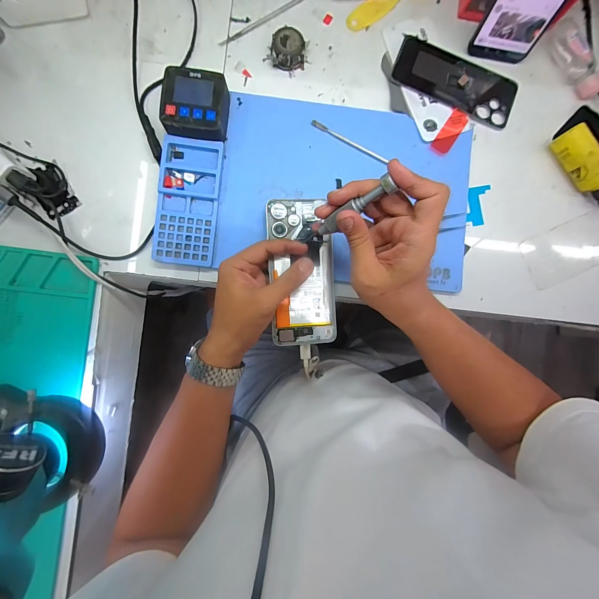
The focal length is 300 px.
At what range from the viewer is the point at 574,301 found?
15.33 inches

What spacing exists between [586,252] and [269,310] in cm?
41.9

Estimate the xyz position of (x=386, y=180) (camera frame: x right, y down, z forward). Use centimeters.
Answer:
(7.1, -9.7, 24.5)

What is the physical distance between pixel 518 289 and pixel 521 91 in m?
0.262

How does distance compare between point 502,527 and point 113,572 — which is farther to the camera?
point 113,572

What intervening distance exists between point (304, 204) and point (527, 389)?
12.34 inches

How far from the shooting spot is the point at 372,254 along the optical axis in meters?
0.272

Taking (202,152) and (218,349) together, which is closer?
(218,349)

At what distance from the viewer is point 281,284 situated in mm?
306

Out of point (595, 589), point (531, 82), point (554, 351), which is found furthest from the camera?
point (554, 351)

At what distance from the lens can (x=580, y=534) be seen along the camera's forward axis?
184 mm

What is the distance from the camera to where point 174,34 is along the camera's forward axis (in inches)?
14.82

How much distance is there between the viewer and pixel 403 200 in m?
0.260

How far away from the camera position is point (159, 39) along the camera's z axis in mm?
374

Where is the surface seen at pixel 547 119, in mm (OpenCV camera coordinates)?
(330, -239, 398)

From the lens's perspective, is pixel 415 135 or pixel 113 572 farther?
pixel 415 135

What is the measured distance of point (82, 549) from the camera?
15.00 inches

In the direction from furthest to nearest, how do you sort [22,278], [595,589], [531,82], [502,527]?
1. [531,82]
2. [22,278]
3. [502,527]
4. [595,589]

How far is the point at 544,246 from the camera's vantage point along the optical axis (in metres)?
0.389

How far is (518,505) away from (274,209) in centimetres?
33.3

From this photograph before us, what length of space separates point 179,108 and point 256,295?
235 mm

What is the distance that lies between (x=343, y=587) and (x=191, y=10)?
0.590 meters

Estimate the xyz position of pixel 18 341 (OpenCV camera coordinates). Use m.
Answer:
(-0.333, 0.049, 0.354)
